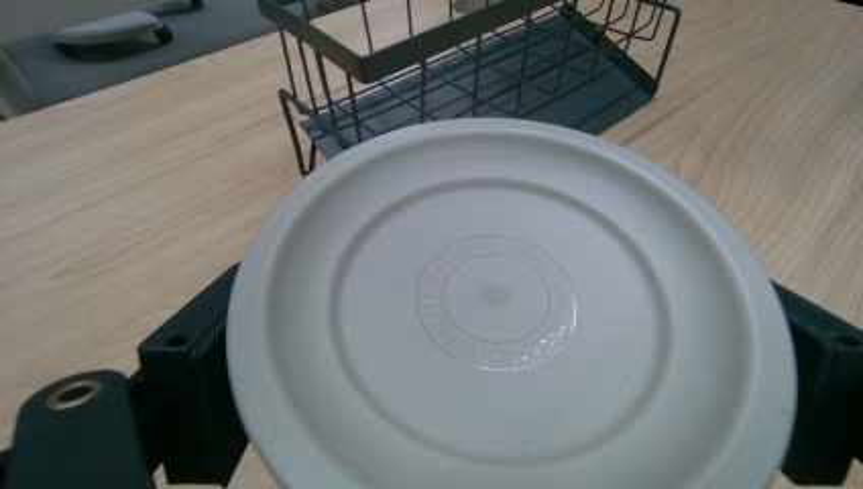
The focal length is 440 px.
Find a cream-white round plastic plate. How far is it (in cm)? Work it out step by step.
Position in the image: (507, 329)
Endpoints: (231, 304), (778, 304)
Size in the image = 778 - 231 = 547 px
True size ~ 8.4 cm
Depth = focal length * true size / size in the image = 440 * 8.4 / 547 = 6.8 cm
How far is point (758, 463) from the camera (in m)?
0.054
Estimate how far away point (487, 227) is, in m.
0.083
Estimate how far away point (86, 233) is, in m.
0.234
